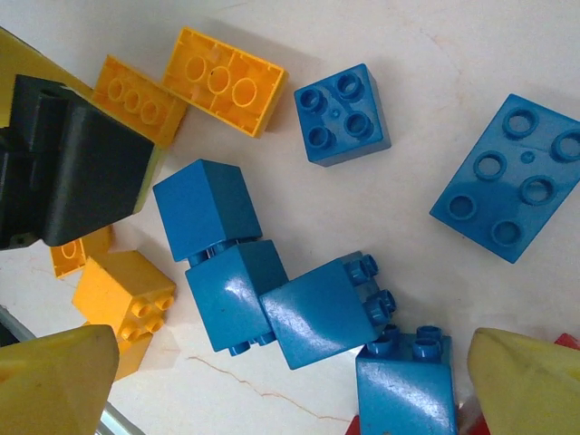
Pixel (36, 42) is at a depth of 262 millimetres.
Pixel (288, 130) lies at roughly 173 millimetres from the camera.
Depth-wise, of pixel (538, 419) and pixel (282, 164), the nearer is pixel (538, 419).
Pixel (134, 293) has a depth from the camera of 181 millimetres.
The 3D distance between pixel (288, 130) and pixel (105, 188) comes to 86 millimetres.
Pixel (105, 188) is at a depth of 145 millimetres.
